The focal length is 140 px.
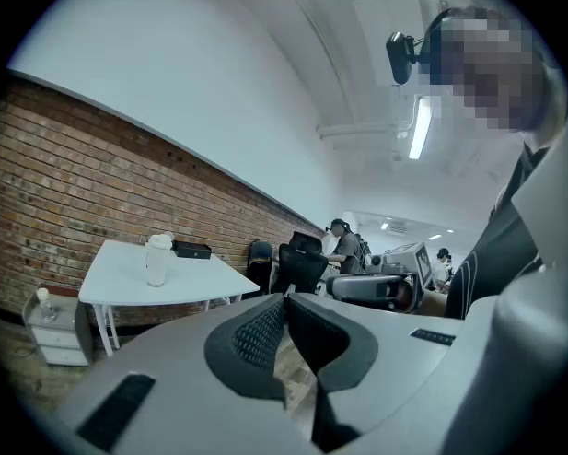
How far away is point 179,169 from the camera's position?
766 mm

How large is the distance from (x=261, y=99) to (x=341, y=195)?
291.1cm

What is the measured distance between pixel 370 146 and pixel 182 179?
300.4cm

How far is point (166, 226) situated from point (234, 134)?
815 mm

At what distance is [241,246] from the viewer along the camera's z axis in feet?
4.428

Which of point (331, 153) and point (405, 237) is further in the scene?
point (405, 237)

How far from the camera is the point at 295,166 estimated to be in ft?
5.306

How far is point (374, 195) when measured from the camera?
289.9 centimetres

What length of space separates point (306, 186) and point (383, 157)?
1991 millimetres

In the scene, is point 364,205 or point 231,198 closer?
point 231,198

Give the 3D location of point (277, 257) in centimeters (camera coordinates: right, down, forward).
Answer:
(-8.5, 39.6, 180.9)

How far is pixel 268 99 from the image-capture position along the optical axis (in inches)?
41.02

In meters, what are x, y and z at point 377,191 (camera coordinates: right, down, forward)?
(2.195, -0.848, 2.848)

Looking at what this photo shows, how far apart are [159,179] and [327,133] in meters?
2.239

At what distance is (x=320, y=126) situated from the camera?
1.974m

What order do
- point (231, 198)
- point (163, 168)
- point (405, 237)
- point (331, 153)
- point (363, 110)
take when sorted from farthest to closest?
1. point (405, 237)
2. point (331, 153)
3. point (363, 110)
4. point (231, 198)
5. point (163, 168)

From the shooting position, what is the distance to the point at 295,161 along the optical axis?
1580 mm

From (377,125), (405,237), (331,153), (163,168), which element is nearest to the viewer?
(163,168)

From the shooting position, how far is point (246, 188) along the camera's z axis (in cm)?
126.1

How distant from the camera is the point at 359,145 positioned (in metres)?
2.276

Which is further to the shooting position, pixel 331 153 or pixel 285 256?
pixel 331 153

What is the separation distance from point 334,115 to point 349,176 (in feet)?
5.552

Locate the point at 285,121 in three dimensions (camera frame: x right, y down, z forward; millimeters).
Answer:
(23, -1170, 1308)
